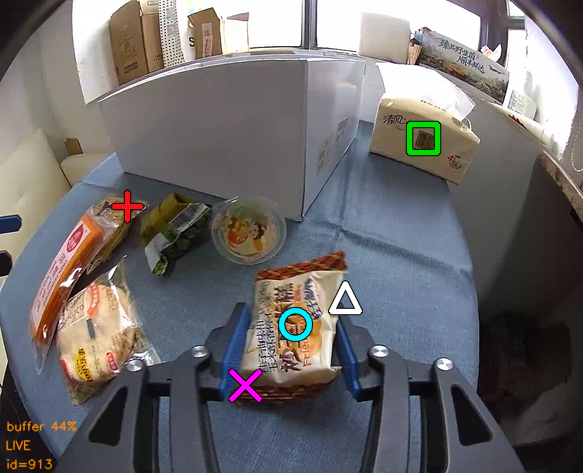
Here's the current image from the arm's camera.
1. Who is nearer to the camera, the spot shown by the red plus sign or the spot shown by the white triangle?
the spot shown by the white triangle
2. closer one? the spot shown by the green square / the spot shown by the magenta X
the spot shown by the magenta X
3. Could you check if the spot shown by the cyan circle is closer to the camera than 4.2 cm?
no
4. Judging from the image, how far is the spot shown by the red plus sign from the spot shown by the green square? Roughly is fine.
about 33 cm
